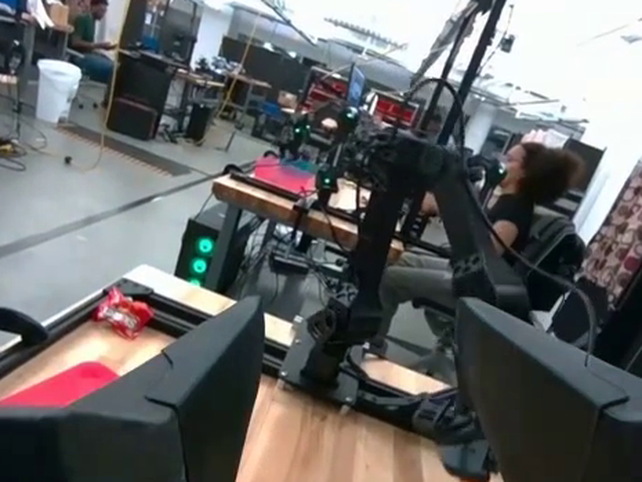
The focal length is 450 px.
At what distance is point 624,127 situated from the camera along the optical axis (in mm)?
4414

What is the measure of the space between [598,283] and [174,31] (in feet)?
16.06

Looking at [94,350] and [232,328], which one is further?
[94,350]

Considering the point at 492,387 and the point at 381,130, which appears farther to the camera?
the point at 381,130

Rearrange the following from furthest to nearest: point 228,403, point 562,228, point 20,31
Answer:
1. point 20,31
2. point 562,228
3. point 228,403

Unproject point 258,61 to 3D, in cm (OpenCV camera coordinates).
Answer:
(-72.0, -208.9, 521.1)

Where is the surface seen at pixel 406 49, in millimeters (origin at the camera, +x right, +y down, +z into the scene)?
(933, -2084, 4844)

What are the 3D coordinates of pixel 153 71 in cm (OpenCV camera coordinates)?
(-184.1, -187.4, 493.6)

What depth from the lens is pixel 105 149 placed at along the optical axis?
4.57 metres

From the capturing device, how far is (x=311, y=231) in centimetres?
171.1

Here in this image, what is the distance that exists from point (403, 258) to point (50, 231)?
6.969 feet

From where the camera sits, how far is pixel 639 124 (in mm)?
4332

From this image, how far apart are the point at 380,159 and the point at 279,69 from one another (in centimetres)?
499.9

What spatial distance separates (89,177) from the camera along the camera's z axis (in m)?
3.69

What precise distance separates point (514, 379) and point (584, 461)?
1.9cm

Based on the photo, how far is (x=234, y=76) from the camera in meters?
5.15

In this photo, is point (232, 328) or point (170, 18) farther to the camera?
point (170, 18)

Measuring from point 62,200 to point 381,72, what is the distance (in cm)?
348.5

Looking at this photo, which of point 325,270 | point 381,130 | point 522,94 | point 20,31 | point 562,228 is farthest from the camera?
point 522,94

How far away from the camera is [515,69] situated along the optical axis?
182.35 inches

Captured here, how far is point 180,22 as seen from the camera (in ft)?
16.38

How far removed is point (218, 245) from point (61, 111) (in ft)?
11.73

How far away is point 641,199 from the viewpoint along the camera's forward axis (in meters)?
3.26
